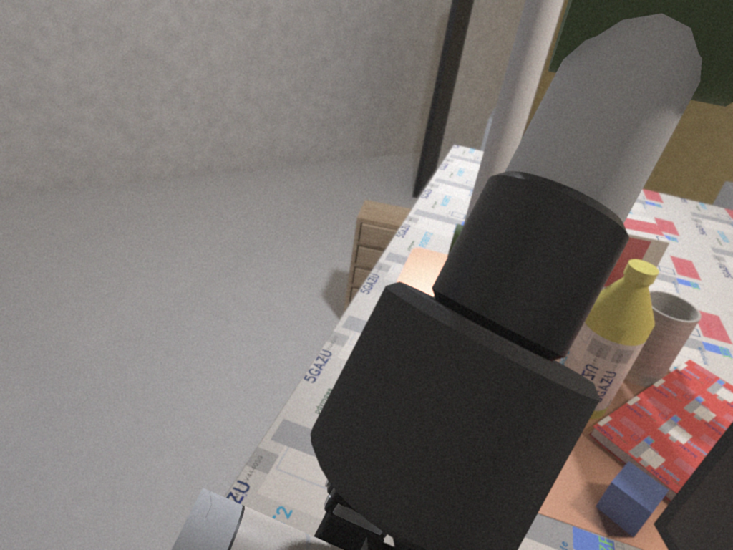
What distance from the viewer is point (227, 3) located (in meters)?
2.662

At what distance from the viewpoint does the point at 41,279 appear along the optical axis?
2.016 m

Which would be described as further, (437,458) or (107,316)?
(107,316)

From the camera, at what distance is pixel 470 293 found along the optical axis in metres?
0.146

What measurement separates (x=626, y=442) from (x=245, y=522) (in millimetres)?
515

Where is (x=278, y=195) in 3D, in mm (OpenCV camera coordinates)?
(-525, -470, 2982)

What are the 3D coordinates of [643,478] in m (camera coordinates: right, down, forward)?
(0.265, 0.195, 0.481)

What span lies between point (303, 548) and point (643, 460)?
0.494 meters

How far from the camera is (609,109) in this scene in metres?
0.141

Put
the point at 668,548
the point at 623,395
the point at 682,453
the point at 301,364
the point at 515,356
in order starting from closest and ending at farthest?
1. the point at 515,356
2. the point at 668,548
3. the point at 682,453
4. the point at 623,395
5. the point at 301,364

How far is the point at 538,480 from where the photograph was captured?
0.135m

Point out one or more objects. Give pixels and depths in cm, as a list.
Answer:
- bottle (614,332): 52.8 cm

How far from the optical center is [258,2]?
2747 mm

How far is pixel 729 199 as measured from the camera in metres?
1.821

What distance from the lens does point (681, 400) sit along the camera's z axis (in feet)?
2.036

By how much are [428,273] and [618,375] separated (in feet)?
1.114

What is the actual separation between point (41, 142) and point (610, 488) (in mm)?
2874

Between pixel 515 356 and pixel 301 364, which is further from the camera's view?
pixel 301 364
